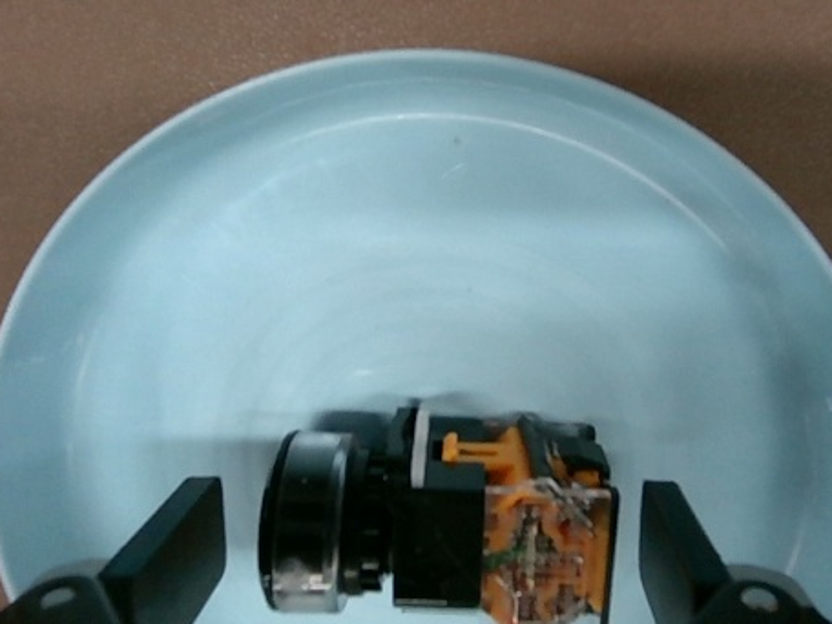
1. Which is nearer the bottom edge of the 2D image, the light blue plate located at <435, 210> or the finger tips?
the finger tips
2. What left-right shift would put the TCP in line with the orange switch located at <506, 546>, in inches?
0.6 in right
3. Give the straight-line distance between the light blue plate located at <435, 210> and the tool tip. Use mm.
73 mm
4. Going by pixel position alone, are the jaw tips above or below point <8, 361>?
below
